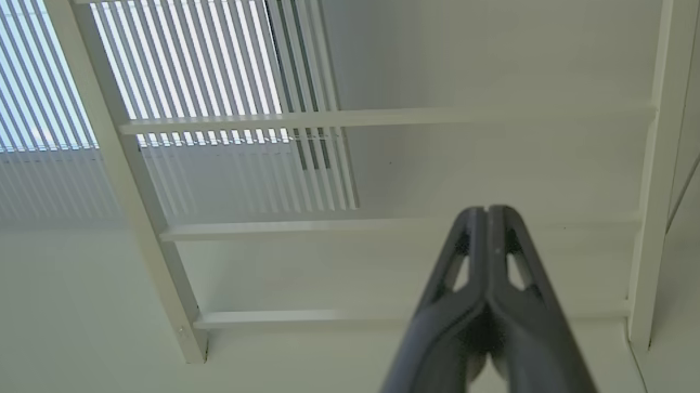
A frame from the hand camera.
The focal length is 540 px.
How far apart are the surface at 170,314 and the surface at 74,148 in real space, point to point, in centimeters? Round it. Just about 44 cm.
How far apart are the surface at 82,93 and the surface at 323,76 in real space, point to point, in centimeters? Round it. Just about 35 cm.
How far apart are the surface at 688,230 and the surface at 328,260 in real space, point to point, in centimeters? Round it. Just about 69 cm.
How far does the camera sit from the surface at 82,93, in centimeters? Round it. About 85 cm from the camera.
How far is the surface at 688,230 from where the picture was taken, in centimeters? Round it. Estimated at 90 cm.
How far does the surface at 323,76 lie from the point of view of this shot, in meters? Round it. Looks like 0.92 m.
